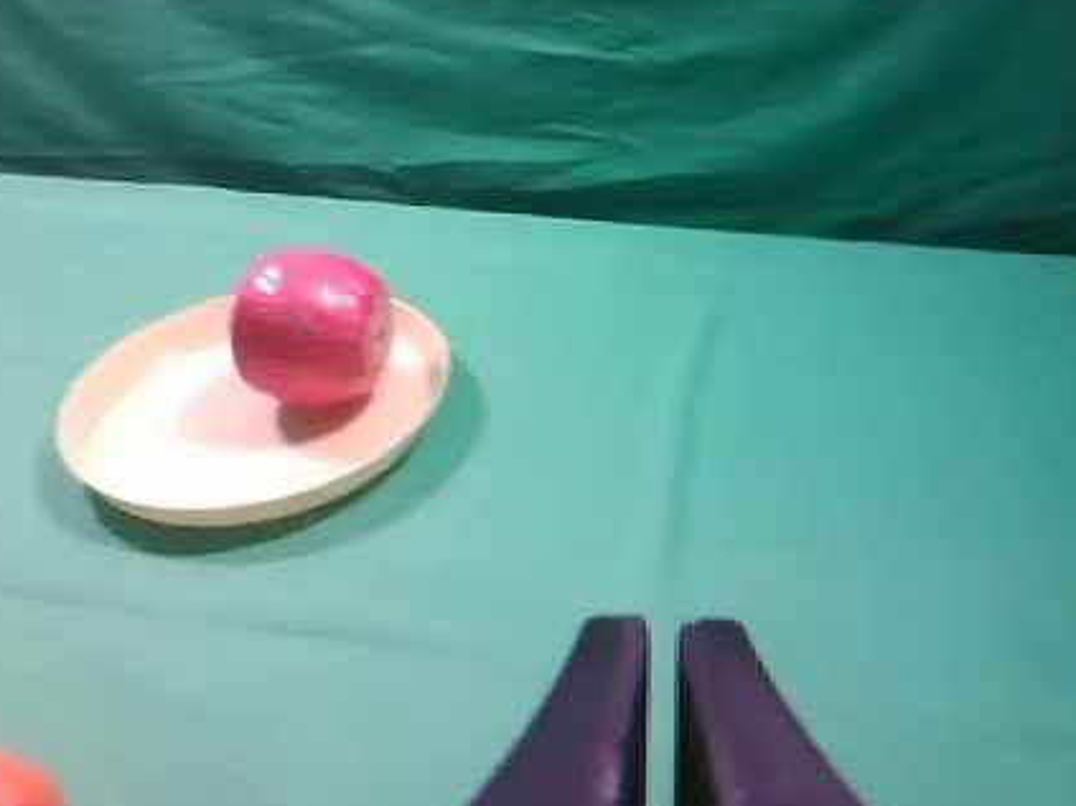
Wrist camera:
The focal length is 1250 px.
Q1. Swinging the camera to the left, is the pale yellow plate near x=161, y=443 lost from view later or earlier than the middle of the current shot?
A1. later

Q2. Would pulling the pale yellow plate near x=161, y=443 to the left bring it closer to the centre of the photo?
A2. no

